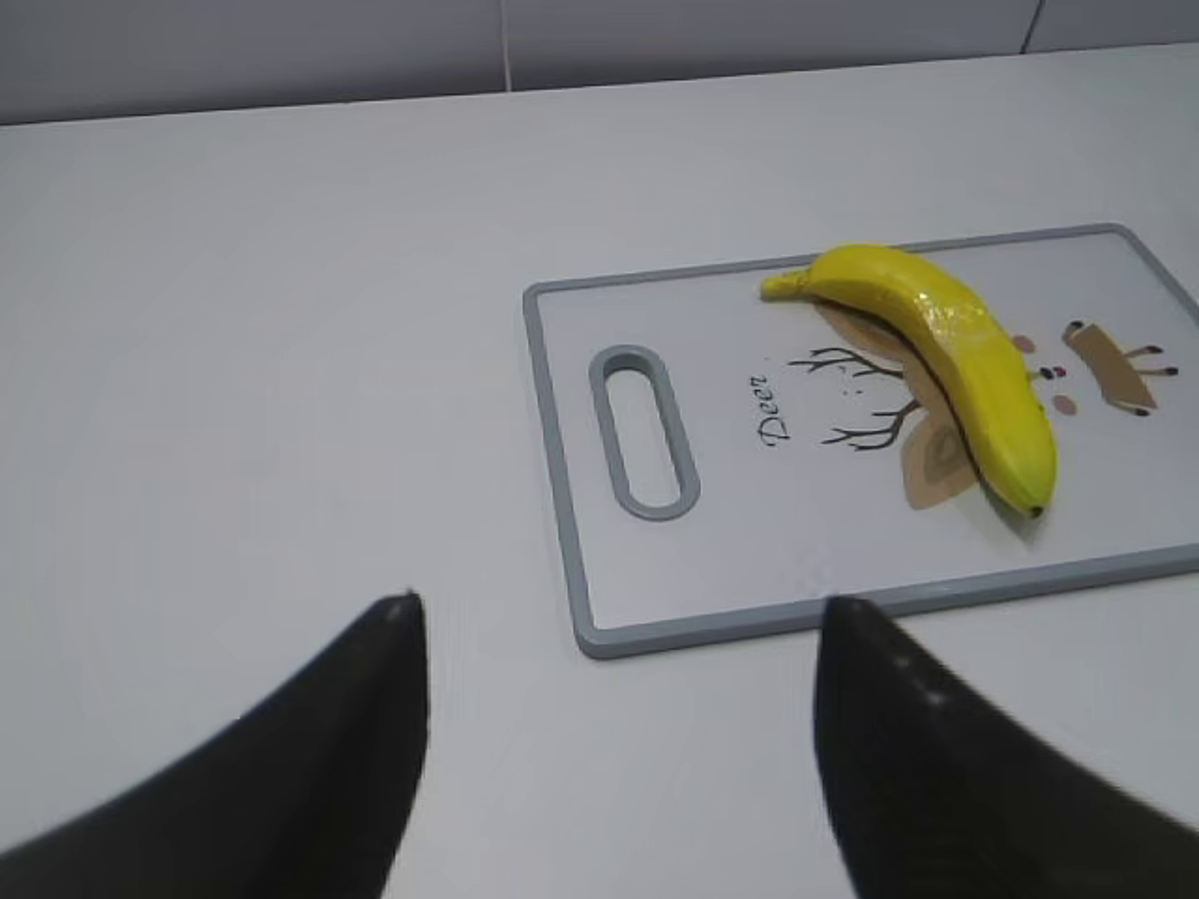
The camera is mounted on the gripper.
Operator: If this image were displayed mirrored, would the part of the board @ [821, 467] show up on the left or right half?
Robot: left
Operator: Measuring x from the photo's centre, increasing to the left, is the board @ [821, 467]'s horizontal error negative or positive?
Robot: negative
